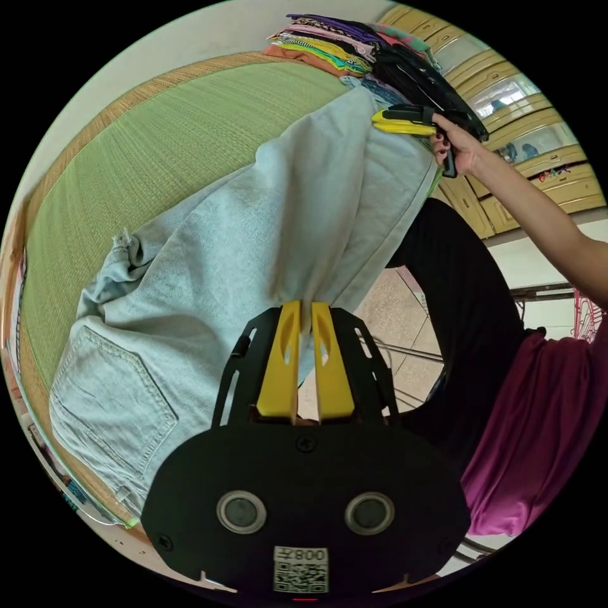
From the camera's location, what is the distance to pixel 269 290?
0.809 ft

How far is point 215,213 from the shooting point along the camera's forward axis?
220 mm

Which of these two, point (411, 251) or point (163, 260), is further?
point (411, 251)

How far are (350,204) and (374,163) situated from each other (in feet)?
0.655

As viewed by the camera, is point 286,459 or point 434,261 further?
point 434,261

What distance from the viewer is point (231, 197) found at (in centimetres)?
21.9

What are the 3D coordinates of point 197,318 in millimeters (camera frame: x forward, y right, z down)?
(231, -157, 14)

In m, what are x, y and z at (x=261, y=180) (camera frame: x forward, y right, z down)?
(0.233, -0.069, -0.203)

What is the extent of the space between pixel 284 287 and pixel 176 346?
0.180 metres

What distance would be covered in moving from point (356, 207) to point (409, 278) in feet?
4.243

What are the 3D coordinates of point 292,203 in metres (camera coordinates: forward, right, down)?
(0.258, -0.022, -0.170)

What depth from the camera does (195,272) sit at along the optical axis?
0.224 m

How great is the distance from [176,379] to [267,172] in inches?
13.72

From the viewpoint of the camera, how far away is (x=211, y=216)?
22.0 centimetres

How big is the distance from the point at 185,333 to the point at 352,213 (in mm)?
345

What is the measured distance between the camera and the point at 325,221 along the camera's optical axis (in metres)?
0.280

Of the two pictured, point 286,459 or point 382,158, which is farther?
point 382,158

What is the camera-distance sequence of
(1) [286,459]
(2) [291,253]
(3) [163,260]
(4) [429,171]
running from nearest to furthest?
1. (1) [286,459]
2. (3) [163,260]
3. (2) [291,253]
4. (4) [429,171]

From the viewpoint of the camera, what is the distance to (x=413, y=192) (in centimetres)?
36.8

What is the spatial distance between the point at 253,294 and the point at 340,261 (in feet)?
0.523

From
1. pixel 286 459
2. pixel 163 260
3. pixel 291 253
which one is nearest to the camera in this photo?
pixel 286 459

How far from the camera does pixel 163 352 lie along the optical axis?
0.193 metres

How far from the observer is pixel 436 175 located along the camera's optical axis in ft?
1.388
